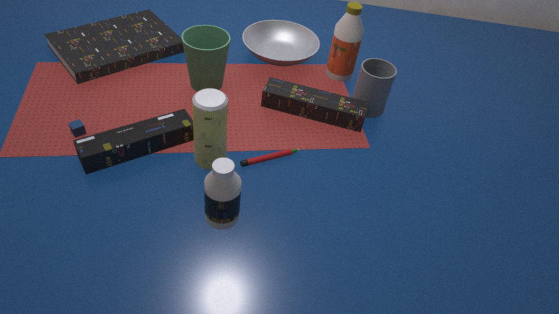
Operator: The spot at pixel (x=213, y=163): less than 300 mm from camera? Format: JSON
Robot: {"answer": false}
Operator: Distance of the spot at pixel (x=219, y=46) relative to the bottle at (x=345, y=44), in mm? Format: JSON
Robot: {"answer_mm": 254}
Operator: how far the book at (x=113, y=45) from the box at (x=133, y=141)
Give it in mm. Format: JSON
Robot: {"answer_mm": 315}
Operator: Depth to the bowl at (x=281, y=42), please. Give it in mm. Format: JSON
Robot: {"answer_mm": 1050}
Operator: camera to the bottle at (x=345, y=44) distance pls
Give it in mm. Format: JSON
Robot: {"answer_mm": 908}
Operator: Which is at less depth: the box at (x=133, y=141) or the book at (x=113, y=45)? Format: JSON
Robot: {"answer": "box"}
